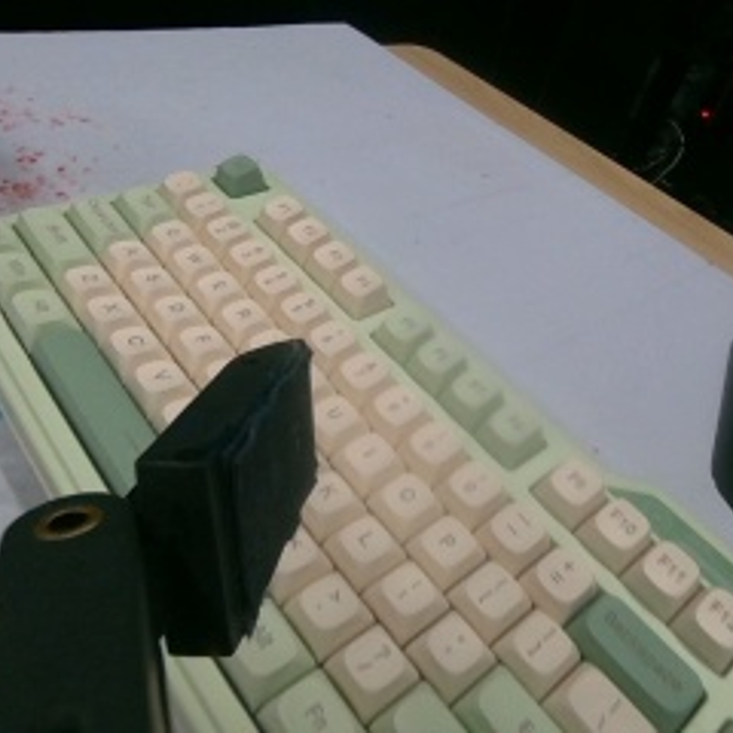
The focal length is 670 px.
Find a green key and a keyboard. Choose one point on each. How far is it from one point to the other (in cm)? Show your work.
Green key: pixel (618, 642), depth ≈ 17.7 cm
Keyboard: pixel (511, 597), depth ≈ 18.3 cm
Difference across the image ≈ 3.0 cm
Depth difference = 18.3 − 17.7 = 0.6 cm
Total distance = √(difference across the image² + depth difference²) = √(3.0² + 0.6²) = 3.1 cm
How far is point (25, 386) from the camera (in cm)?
20.8
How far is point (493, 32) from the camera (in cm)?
171.0
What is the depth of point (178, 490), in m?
0.066
